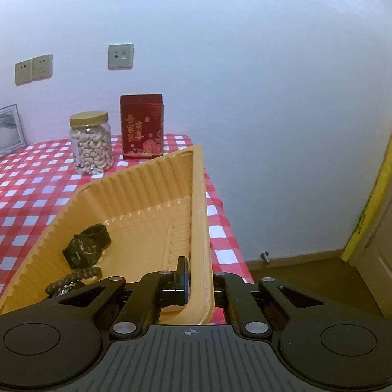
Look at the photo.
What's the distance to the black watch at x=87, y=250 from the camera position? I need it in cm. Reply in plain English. From the viewpoint of this photo, the black watch at x=87, y=250 is 21.7 centimetres away.
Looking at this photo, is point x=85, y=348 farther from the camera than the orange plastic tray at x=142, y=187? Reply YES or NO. NO.
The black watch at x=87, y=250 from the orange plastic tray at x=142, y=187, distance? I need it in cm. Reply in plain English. The distance separating the black watch at x=87, y=250 and the orange plastic tray at x=142, y=187 is roughly 11.3 centimetres.
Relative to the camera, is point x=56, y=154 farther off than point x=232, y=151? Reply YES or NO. NO.
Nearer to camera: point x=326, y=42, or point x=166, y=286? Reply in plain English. Of point x=166, y=286 and point x=326, y=42, the one nearer the lens is point x=166, y=286.
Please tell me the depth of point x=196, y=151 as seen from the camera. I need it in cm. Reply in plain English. Looking through the camera, point x=196, y=151 is about 26.7 centimetres away.
